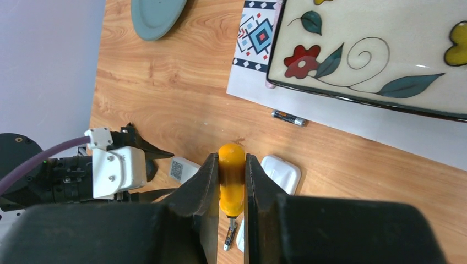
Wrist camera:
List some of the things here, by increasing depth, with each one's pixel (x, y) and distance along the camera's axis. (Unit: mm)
- floral decorated tray: [411, 56], 197 mm
- black battery: [288, 117], 277 mm
- green plate: [152, 19], 485 mm

